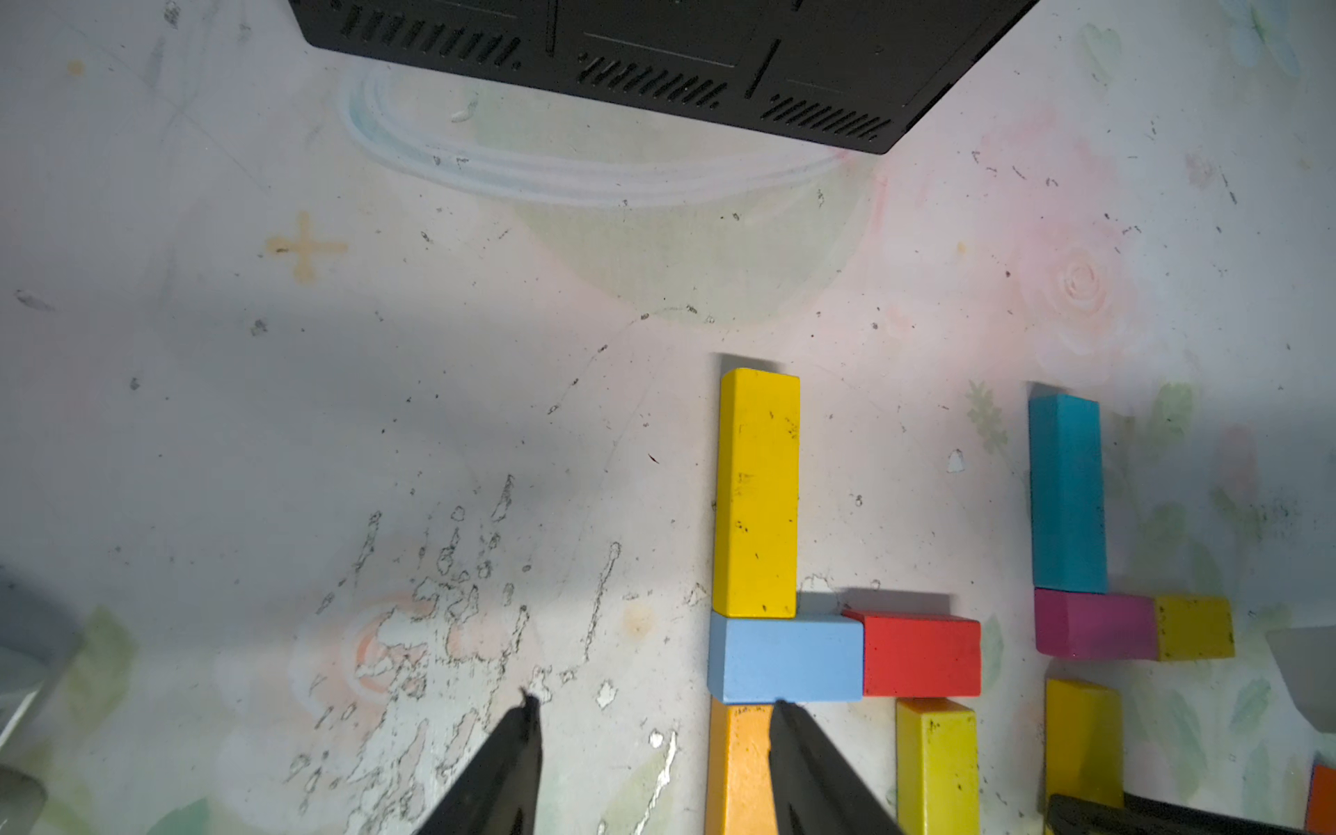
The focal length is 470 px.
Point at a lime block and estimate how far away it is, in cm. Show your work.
Location: (938, 767)
Edge pixels: (896, 767), (978, 766)
Size in the image = sqrt((978 - 896)^2 + (767 - 766)^2) = 82 px
Actual size ≈ 3.3 cm
Distance = focal length * actual size / size in the image = 470 * 3.3 / 82 = 18.9 cm
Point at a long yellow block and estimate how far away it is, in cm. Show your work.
Location: (756, 492)
Edge pixels: (717, 492), (798, 495)
Size in the image = sqrt((798 - 717)^2 + (495 - 492)^2) = 81 px
Actual size ≈ 3.3 cm
Distance = focal length * actual size / size in the image = 470 * 3.3 / 81 = 19.1 cm
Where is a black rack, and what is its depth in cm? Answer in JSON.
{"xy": [652, 65], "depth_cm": 18.0}
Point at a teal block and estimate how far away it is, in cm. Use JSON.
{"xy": [1068, 492], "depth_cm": 22.6}
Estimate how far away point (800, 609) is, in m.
0.196
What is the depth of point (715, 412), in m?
0.196
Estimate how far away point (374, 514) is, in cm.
15.9
